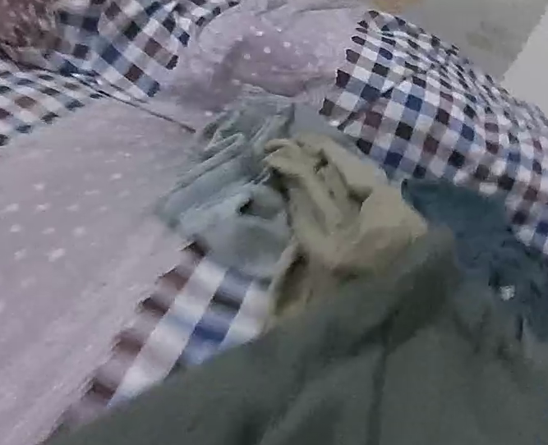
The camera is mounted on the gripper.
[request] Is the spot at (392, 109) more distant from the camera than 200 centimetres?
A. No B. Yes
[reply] A
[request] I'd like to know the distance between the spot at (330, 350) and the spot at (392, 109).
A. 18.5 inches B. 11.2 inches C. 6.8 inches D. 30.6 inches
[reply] A
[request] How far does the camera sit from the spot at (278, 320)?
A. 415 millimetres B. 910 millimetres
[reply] A
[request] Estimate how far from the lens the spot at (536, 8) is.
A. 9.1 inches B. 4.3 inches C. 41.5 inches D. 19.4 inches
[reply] C
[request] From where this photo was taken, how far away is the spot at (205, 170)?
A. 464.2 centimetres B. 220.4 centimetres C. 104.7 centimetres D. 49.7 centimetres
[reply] D
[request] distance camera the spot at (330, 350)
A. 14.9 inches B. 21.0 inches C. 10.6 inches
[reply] A
